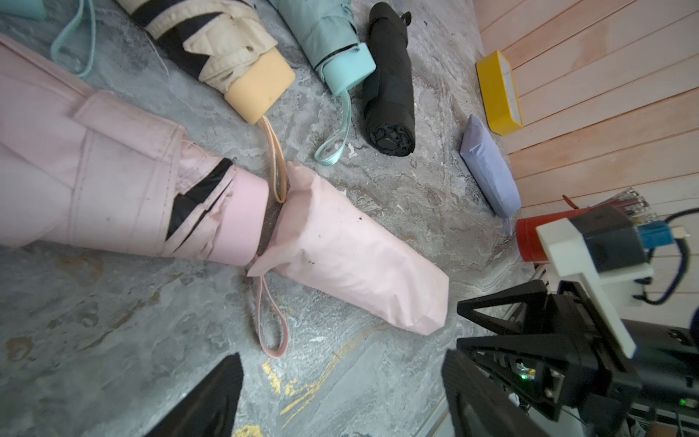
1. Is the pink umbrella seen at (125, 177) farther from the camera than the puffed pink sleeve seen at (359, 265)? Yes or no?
no
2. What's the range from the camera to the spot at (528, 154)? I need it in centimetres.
61.7 cm
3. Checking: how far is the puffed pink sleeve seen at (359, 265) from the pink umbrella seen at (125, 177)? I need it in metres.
0.129 m
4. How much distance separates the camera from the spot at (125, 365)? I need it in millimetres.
116 mm
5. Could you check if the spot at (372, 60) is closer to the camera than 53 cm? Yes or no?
yes
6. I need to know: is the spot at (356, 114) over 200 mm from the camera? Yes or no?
yes
